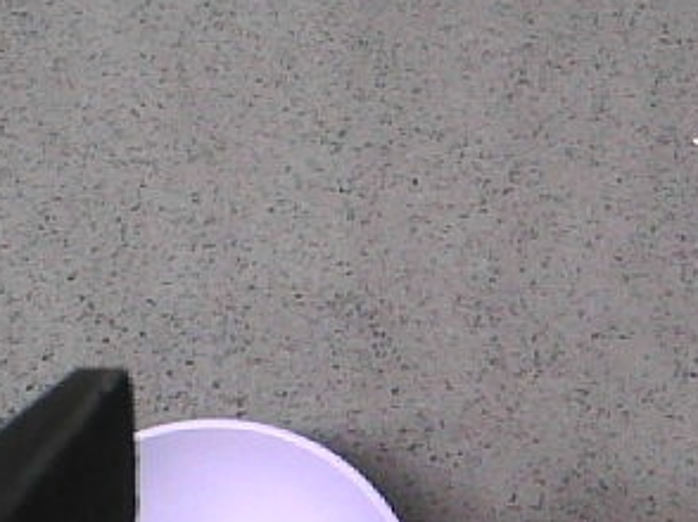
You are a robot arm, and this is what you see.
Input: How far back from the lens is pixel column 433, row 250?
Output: 18 inches
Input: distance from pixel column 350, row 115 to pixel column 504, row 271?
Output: 4 inches
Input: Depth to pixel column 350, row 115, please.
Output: 20 inches
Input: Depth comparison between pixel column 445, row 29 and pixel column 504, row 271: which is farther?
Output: pixel column 445, row 29
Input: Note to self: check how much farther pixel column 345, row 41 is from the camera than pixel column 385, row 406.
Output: 4 inches
